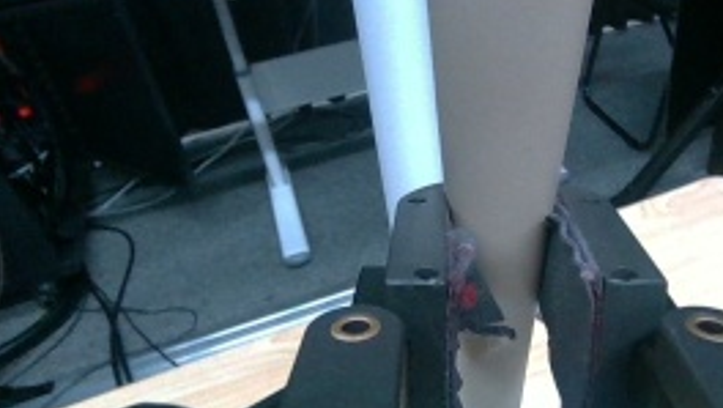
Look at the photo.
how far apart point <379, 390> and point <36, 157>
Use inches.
About 71.4 inches

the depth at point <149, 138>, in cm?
About 175.1 centimetres

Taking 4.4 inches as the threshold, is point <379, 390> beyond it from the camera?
No

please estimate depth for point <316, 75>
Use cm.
About 169.8 centimetres

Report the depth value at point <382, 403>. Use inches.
About 2.4 inches

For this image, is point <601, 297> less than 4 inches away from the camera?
Yes

